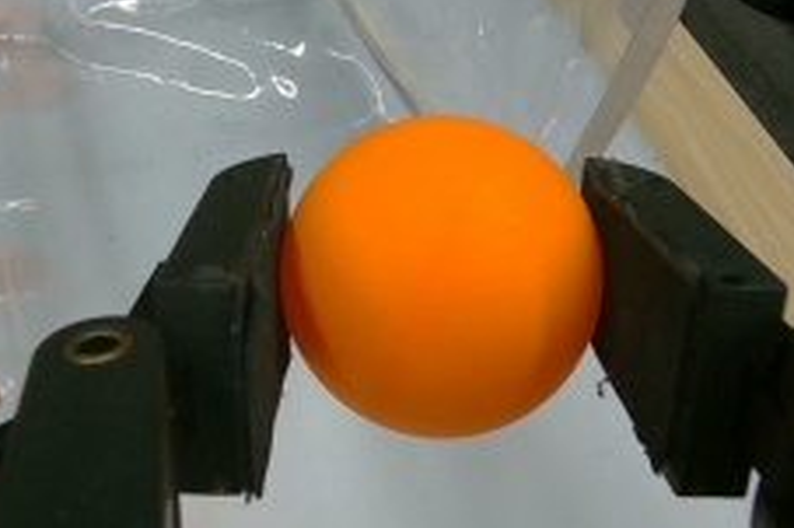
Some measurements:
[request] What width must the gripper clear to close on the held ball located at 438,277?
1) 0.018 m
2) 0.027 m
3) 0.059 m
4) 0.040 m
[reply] 4
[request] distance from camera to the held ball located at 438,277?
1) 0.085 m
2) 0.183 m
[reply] 1
